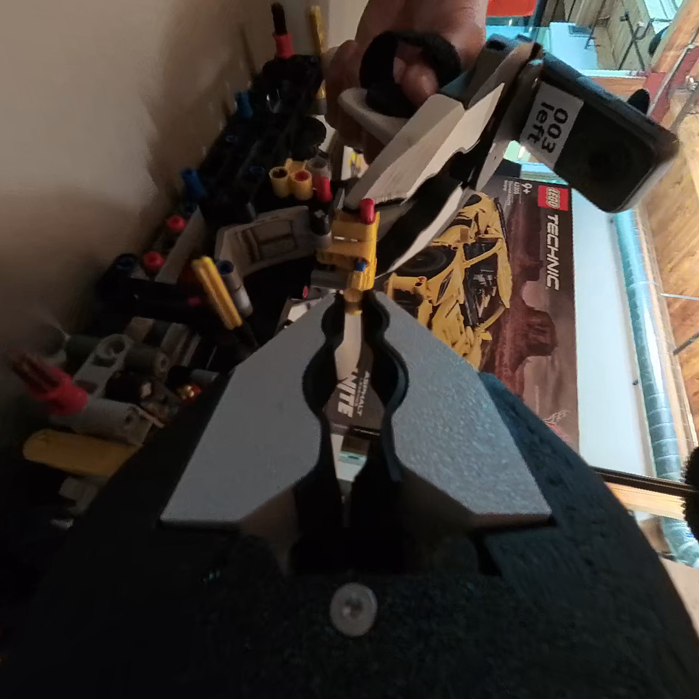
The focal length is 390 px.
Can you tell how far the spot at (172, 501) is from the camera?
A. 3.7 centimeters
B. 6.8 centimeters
B
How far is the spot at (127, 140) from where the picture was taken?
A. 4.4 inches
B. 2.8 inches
A
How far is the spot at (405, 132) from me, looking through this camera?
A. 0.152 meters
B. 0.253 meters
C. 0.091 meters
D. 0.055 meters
A
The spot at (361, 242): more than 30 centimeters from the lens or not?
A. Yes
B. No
B
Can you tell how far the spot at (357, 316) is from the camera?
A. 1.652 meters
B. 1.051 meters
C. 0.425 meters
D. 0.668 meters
C
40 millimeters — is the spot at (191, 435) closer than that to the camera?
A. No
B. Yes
A
